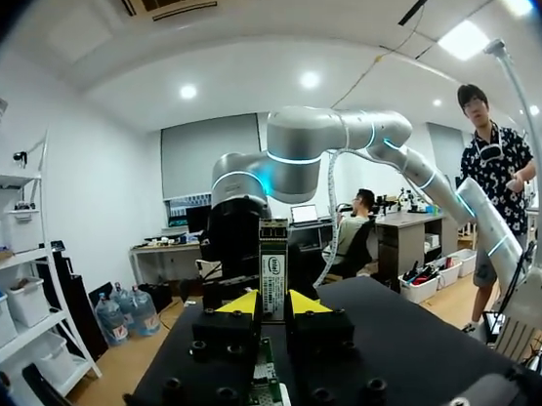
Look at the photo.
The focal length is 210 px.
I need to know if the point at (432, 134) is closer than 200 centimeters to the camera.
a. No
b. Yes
a
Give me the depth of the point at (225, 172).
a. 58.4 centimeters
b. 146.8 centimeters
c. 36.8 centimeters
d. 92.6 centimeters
c
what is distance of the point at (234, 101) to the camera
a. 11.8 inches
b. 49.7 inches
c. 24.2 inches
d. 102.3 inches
d
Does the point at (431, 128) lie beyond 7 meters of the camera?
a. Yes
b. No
b
